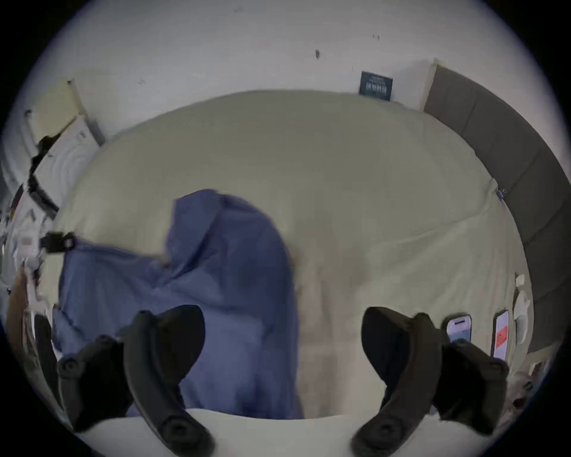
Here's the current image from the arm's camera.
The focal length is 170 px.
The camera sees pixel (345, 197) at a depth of 23 cm.
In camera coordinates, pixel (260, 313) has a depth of 17 cm.
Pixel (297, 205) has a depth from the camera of 23 cm.
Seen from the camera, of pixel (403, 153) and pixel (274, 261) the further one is pixel (403, 153).
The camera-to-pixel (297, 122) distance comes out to 37 cm.
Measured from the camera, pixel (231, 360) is 13 cm away.
